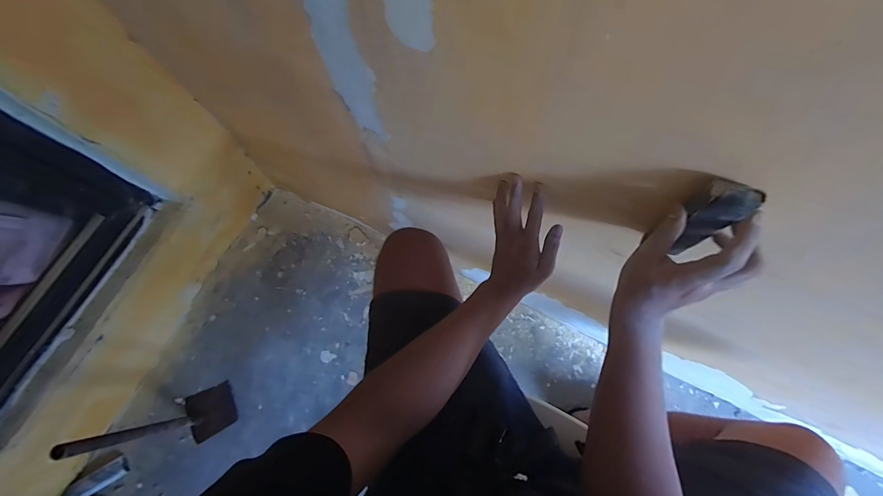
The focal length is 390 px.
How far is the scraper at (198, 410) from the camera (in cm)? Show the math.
Edge pixels: (49, 456), (231, 386)
Physical size ≈ 42.4 cm
Apparent size = √((231 − 49)² + (456 − 386)²) = 195 px
Distance from the camera = focal length × physical size / apparent size = 390 × 42.4 / 195 = 84.8 cm
